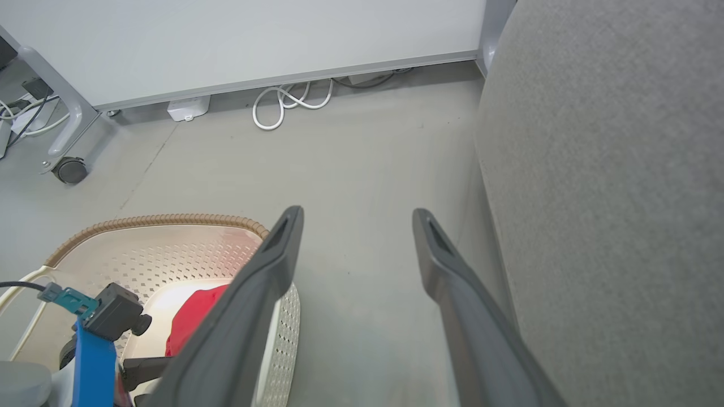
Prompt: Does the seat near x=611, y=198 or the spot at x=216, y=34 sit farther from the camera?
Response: It would be the spot at x=216, y=34.

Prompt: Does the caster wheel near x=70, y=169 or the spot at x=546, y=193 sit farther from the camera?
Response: It would be the caster wheel near x=70, y=169.

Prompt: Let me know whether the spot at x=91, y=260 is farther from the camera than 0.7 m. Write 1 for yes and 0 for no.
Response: 0

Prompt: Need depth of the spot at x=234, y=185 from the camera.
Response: Roughly 54.6 cm.

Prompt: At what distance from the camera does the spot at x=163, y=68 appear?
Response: Somewhere near 58.3 cm.

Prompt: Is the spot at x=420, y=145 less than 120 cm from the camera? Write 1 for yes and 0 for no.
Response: 1

